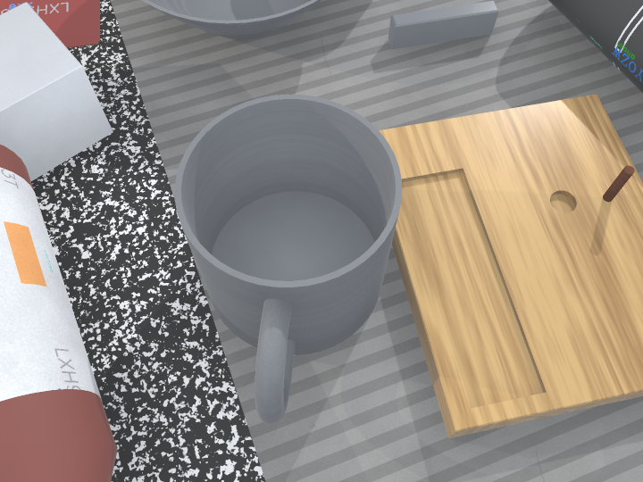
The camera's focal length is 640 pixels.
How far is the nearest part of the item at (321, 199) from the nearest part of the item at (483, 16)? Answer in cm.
10.7 cm.
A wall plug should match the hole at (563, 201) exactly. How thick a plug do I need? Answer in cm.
1.2 cm.
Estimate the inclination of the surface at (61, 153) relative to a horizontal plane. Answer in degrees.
90°.
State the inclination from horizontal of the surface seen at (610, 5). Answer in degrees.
77°.
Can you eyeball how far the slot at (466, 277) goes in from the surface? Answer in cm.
0.3 cm.
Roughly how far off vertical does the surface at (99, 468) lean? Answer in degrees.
12°.
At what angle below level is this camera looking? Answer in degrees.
63°.
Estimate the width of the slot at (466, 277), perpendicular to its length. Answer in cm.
3.2 cm.
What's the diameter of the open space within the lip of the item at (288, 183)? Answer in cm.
7.9 cm.
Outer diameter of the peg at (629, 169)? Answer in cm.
0.5 cm.
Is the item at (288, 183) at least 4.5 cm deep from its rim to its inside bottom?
Yes.
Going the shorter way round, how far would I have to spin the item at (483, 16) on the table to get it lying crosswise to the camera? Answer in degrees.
12°.
